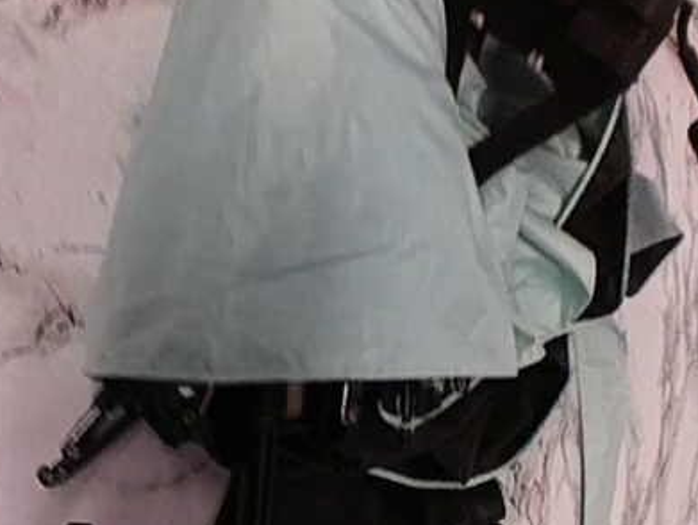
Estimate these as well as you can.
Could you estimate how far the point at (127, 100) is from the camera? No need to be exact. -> 153 mm
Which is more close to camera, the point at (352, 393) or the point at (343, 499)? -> the point at (352, 393)
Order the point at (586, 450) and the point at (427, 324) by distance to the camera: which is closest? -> the point at (427, 324)
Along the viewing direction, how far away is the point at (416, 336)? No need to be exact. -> 134 mm
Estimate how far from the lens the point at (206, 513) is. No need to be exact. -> 163 mm
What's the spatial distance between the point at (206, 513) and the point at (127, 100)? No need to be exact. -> 117 mm
